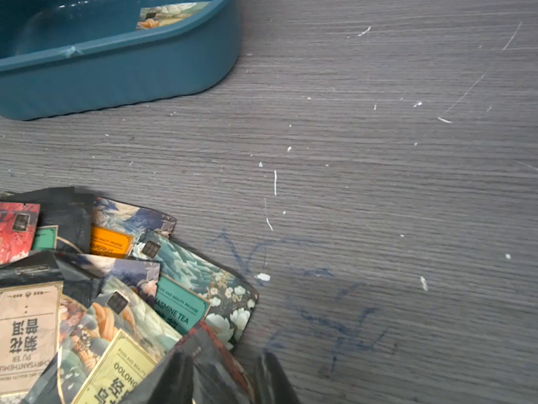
The arm's lateral step to align the jaws with the teal storage box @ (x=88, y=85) is 10 cm left.
Aligning the fingers with the teal storage box, as seen in the wrist camera, takes a vertical move of 5 cm up.
Relative to the camera, the teal storage box sits at a depth of 22 cm.
